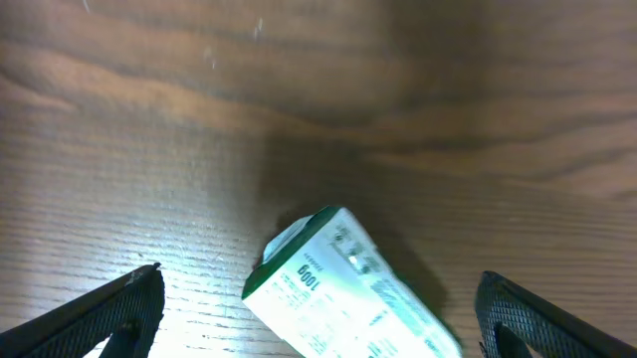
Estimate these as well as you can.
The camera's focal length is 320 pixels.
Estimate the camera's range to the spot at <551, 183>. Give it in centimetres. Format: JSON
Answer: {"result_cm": 17.3}
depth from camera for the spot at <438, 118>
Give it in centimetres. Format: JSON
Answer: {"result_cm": 16.8}
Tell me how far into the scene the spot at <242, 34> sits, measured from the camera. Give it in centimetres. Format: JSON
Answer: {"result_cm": 15.8}
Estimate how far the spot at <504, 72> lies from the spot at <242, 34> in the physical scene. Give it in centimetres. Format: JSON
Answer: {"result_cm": 13.8}
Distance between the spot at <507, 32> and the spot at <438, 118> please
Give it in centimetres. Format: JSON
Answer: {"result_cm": 6.1}
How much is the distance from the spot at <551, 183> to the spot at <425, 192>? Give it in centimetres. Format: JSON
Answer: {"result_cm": 7.2}
